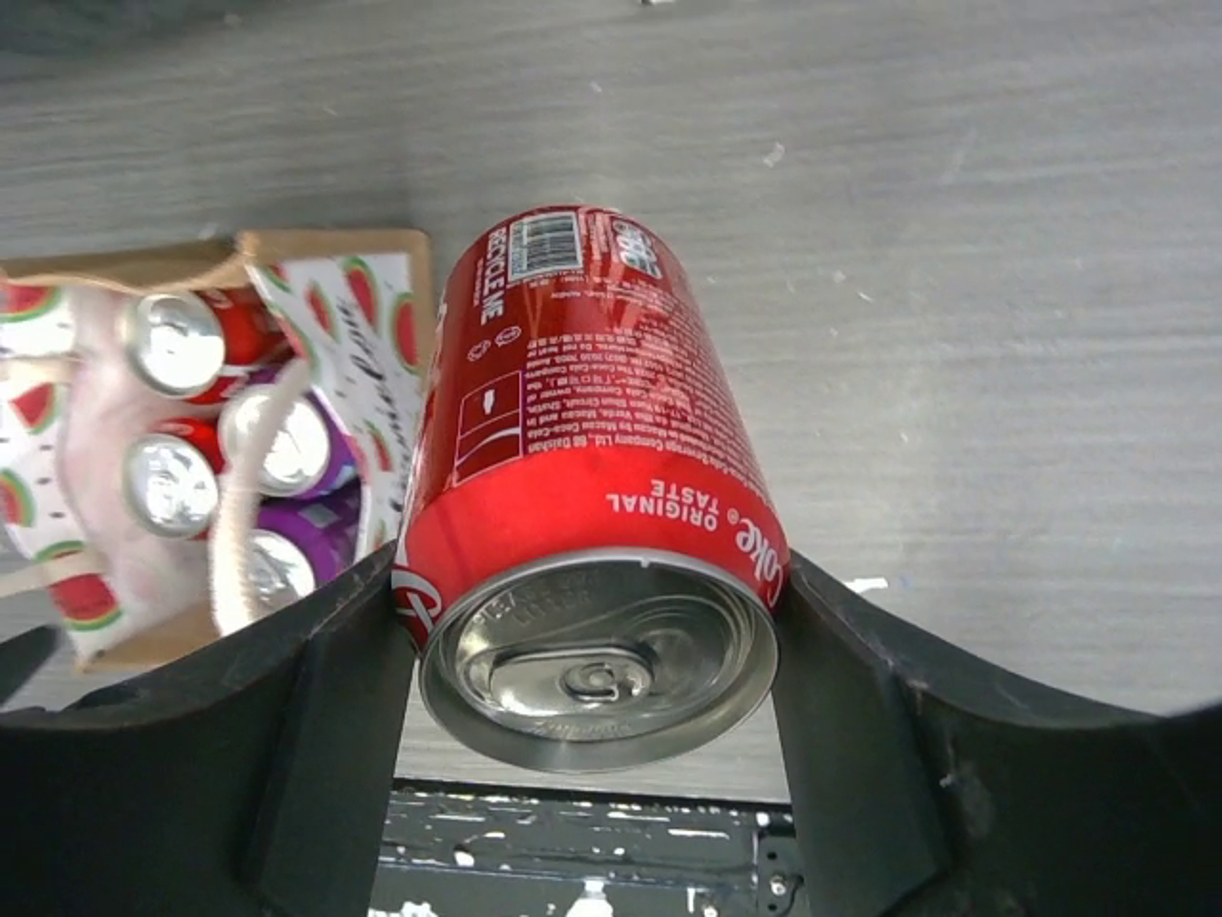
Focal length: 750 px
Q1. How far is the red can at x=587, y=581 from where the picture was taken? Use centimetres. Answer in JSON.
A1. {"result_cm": 10.3}

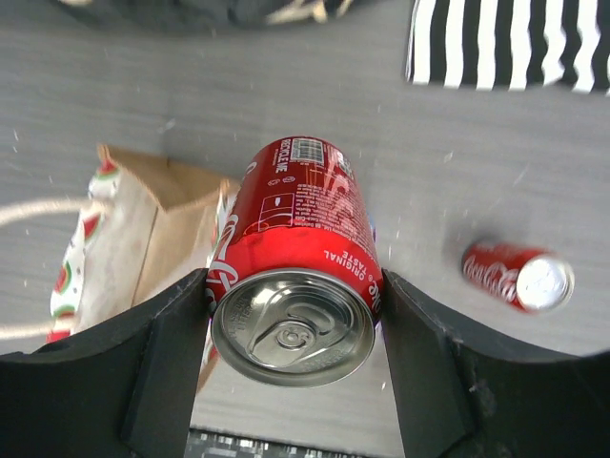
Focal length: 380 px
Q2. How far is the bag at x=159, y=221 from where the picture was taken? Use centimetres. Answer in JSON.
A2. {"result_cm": 45.3}

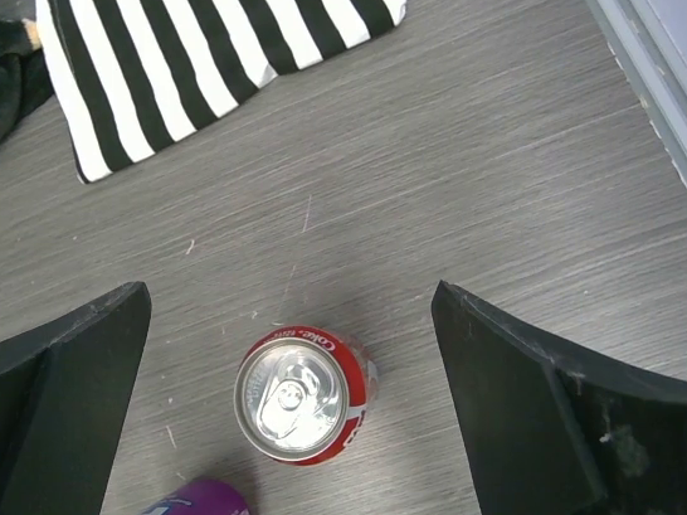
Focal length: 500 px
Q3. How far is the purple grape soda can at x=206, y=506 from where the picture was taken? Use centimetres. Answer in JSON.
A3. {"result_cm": 28.4}

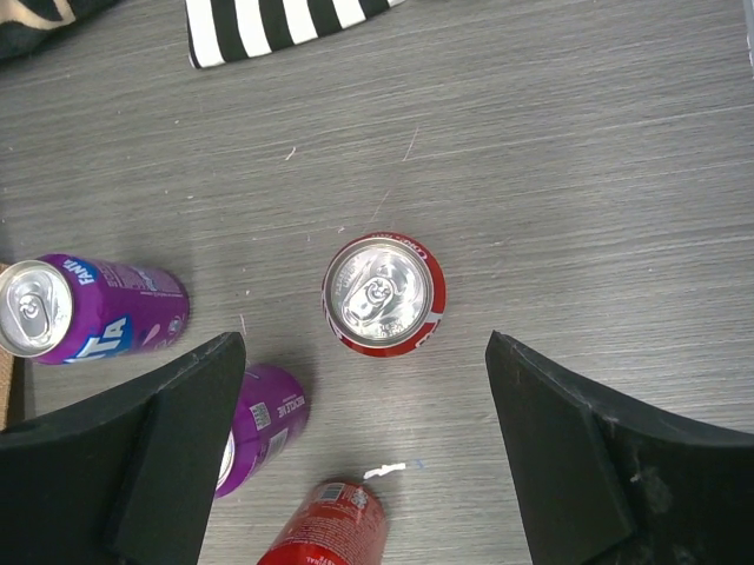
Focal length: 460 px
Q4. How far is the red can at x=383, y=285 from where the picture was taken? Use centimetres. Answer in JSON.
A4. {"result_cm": 22.4}

